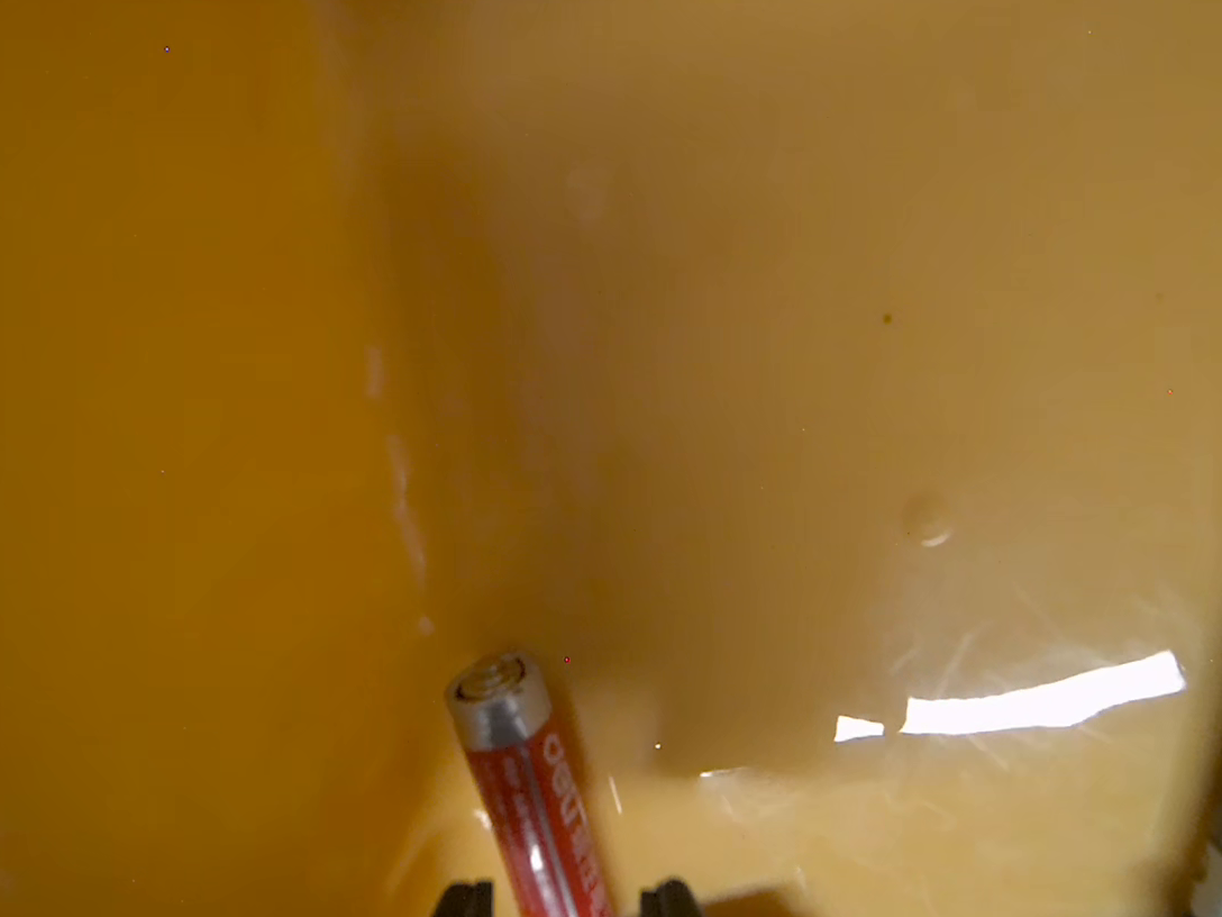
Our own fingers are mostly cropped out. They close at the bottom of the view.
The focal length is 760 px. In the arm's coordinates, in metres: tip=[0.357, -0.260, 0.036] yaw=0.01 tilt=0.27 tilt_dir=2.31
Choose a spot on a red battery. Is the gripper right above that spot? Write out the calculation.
Red battery: at (534, 816)
Where the gripper would land: (586, 842)
Error right in the picture ≈ -0.007 m
Error up in the picture ≈ 0.005 m
Picture right, in the arm's axes = (cos(yaw), sin(yaw)) = (cos(0.01), sin(0.01)) = (1.000, 0.010)
Picture up, in the arm's axes = (-sin(yaw), cos(yaw)) = (-0.010, 1.000)
Move = error right × picture right + error up × picture up = -0.007 × (1.000, 0.010) + 0.005 × (-0.010, 1.000) = (-0.007, 0.005) m
Goal = tip + move = (0.357, -0.260) + (-0.007, 0.005) = (0.350, -0.255) m
Distance to move = √((-0.007)² + 0.005²) = 0.009 m
Lined up (within 0.02 m)? 0.009 < 0.02, so yes
